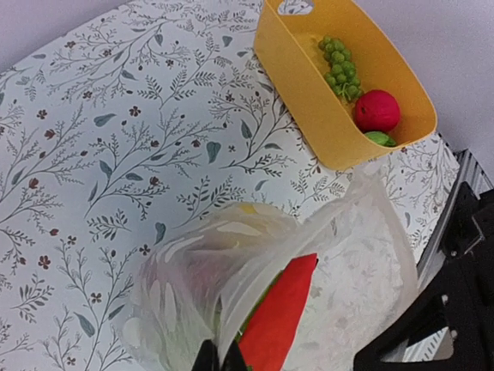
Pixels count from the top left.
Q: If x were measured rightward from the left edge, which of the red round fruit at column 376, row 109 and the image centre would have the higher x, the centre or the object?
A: The object
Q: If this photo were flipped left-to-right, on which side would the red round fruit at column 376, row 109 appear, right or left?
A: Left
